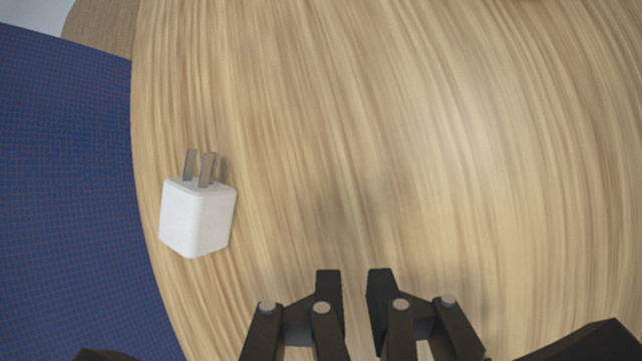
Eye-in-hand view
The gap between the jaw tips and the charger is about 3.0 in.
With respect to the fingers, the surface at (252, 260) is located on the left.
With respect to the fingers, the surface at (146, 142) is located on the left.
